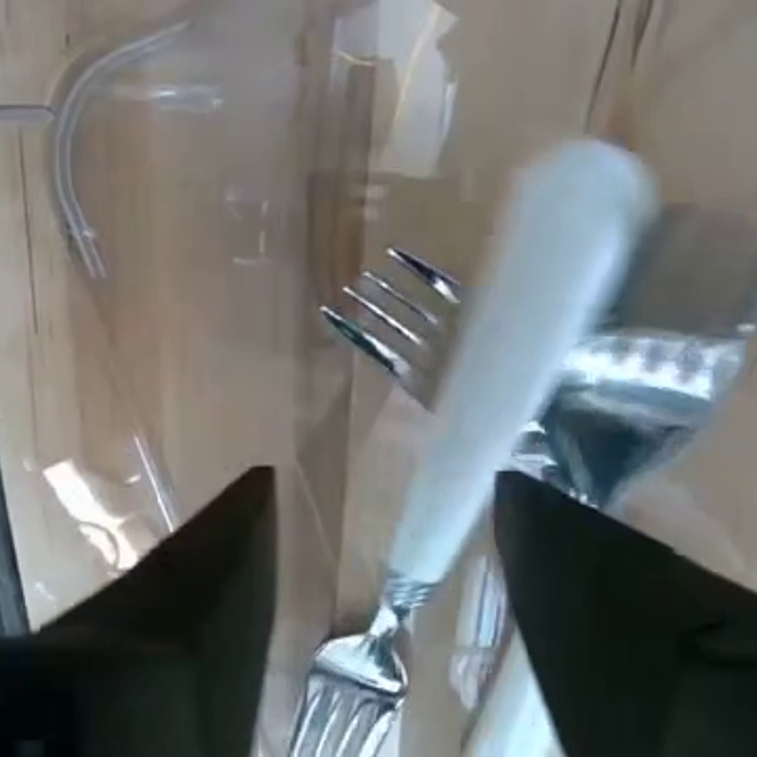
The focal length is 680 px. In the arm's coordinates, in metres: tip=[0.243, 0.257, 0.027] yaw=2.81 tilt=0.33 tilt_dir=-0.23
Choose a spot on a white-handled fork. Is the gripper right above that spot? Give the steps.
White-handled fork: at (505, 400)
Going straight down, the gripper lands at: (430, 437)
Offset right in the image ≈ 0.013 m
Offset up in the image ≈ 0.010 m
Image right, in the arm's axes = (cos(yaw), sin(yaw)) = (cos(2.81), sin(2.81)) = (-0.946, 0.326)
Image up, in the arm's axes = (-sin(yaw), cos(yaw)) = (-0.326, -0.946)
Move = offset right * image right + offset up * image up = 0.013 * (-0.946, 0.326) + 0.010 * (-0.326, -0.946) = (-0.016, -0.005) m
New position = tip + move = (0.243, 0.257) + (-0.016, -0.005) = (0.227, 0.252) m
Distance to move = sqrt((-0.016)^2 + (-0.005)^2) = 0.017 m
Lined up (within 0.02 m)? 0.017 < 0.02, so yes
